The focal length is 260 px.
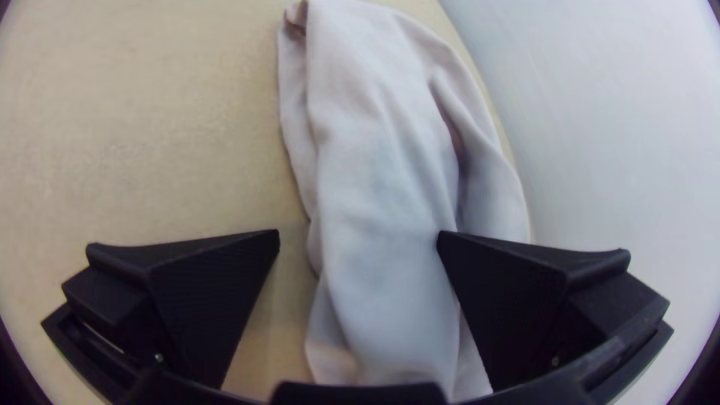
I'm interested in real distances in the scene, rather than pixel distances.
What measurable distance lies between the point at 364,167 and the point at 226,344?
0.272 ft

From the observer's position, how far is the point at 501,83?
0.401 metres

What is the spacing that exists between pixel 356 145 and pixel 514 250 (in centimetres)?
6.9

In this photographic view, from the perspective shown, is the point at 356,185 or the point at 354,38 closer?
the point at 356,185

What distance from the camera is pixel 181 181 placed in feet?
0.308

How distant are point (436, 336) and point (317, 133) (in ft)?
0.332

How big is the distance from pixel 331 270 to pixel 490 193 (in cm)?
8.7

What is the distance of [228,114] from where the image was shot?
4.58 inches

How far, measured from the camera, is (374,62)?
0.117 metres

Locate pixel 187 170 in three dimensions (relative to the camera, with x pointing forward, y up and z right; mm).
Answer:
(97, 1, -78)

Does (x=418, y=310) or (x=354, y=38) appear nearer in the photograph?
(x=418, y=310)

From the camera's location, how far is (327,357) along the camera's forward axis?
8.8 cm

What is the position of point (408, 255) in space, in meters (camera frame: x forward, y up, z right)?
(0.098, -0.033, 0.019)

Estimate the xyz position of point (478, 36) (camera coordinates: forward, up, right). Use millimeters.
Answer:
(414, 264, 230)

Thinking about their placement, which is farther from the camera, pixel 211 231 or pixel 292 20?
pixel 292 20

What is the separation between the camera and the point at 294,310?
107 millimetres

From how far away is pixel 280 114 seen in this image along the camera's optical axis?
0.133 metres

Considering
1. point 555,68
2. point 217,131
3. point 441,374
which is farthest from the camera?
point 555,68

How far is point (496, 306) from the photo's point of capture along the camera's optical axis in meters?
0.060

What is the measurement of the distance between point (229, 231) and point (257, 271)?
0.028 metres

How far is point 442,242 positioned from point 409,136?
0.047 m

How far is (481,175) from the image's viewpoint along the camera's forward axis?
123mm

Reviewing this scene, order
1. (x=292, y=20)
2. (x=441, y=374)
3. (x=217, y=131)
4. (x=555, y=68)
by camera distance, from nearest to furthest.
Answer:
(x=441, y=374), (x=217, y=131), (x=292, y=20), (x=555, y=68)
